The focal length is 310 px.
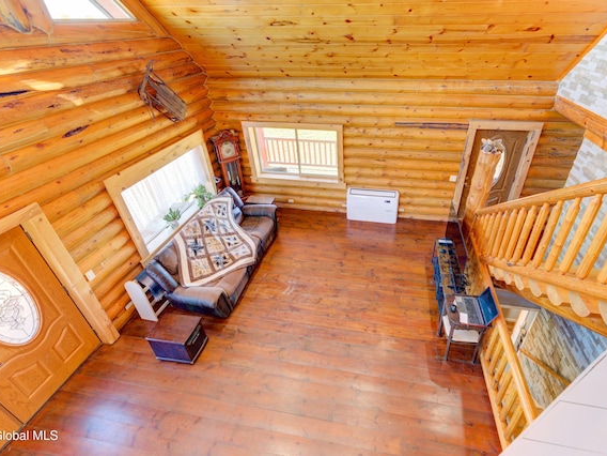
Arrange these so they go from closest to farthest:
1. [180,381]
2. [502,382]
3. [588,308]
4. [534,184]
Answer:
[588,308], [502,382], [180,381], [534,184]

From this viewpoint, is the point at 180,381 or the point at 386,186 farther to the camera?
the point at 386,186

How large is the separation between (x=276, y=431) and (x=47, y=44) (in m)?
4.49

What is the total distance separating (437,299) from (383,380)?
1.40 meters

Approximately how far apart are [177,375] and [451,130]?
5326 millimetres

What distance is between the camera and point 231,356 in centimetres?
377

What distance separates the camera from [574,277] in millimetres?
2411

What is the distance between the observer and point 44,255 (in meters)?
3.24

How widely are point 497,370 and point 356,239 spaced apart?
9.94 feet

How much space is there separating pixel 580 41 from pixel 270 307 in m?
4.97

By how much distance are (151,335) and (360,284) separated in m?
2.89

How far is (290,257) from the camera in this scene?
17.5 ft

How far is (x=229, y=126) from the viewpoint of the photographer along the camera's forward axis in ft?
20.2

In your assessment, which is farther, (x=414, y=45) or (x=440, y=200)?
(x=440, y=200)

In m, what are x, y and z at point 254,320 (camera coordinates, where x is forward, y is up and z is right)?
(4.23, -1.26, -0.67)

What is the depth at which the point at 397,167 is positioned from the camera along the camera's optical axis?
19.0 ft

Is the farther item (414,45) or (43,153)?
(414,45)

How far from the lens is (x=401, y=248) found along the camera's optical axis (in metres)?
5.40

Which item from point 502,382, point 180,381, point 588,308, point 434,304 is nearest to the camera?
point 588,308

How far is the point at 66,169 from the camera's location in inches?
131

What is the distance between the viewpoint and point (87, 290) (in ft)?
11.9

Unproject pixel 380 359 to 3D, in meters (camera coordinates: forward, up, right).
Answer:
(3.65, -1.51, 0.89)

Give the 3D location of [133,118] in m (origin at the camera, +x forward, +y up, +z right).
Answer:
(4.10, 1.47, -2.29)
